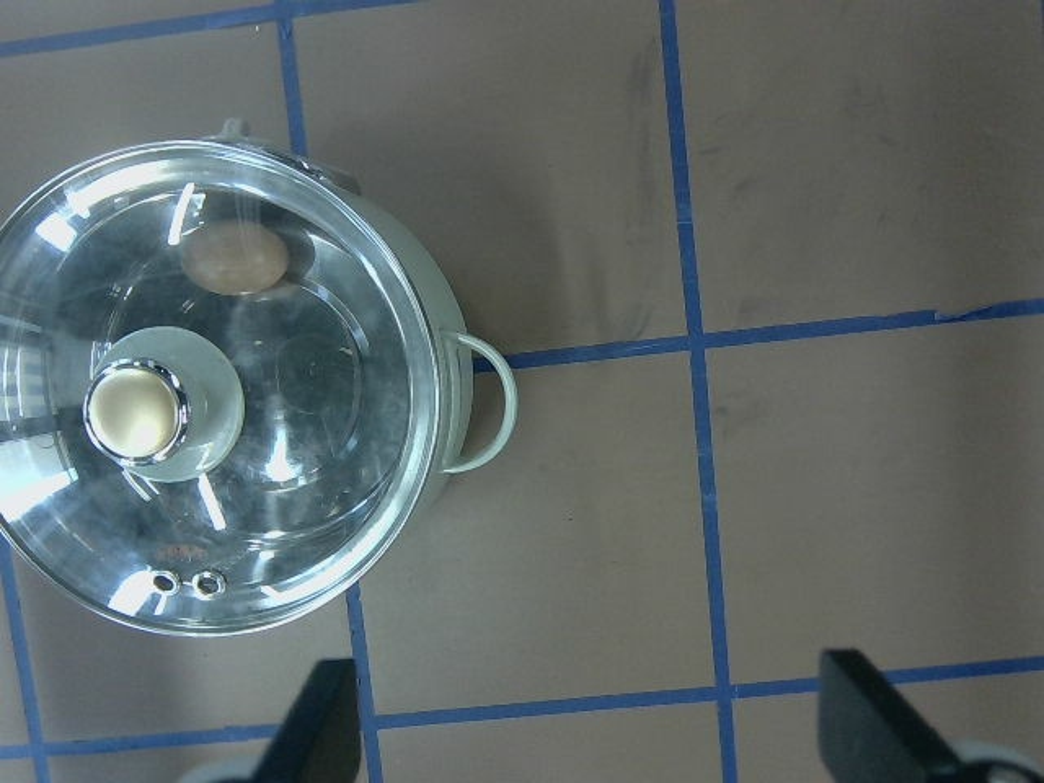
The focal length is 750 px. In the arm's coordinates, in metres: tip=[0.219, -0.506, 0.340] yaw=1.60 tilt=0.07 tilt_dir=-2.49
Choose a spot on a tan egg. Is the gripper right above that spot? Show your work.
Tan egg: at (234, 256)
Where the gripper would land: (567, 460)
Error right in the picture ≈ -0.184 m
Error up in the picture ≈ 0.125 m
Picture right, in the arm's axes = (cos(yaw), sin(yaw)) = (cos(1.60), sin(1.60)) = (-0.029, 1.000)
Picture up, in the arm's axes = (-sin(yaw), cos(yaw)) = (-1.000, -0.029)
Move = error right × picture right + error up × picture up = -0.184 × (-0.029, 1.000) + 0.125 × (-1.000, -0.029) = (-0.120, -0.188) m
New position = tip + move = (0.219, -0.506) + (-0.120, -0.188) = (0.099, -0.694) m
Distance to move = √((-0.120)² + (-0.188)²) = 0.223 m
Lined up (within 0.02 m)? 0.223 ≥ 0.02, so no
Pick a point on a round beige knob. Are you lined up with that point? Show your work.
Round beige knob: at (136, 416)
Where the gripper would land: (567, 460)
Error right in the picture ≈ -0.177 m
Error up in the picture ≈ 0.045 m
Picture right, in the arm's axes = (cos(yaw), sin(yaw)) = (cos(1.60), sin(1.60)) = (-0.029, 1.000)
Picture up, in the arm's axes = (-sin(yaw), cos(yaw)) = (-1.000, -0.029)
Move = error right × picture right + error up × picture up = -0.177 × (-0.029, 1.000) + 0.045 × (-1.000, -0.029) = (-0.040, -0.178) m
New position = tip + move = (0.219, -0.506) + (-0.040, -0.178) = (0.179, -0.684) m
Distance to move = √((-0.040)² + (-0.178)²) = 0.182 m
Lined up (within 0.02 m)? 0.182 ≥ 0.02, so no
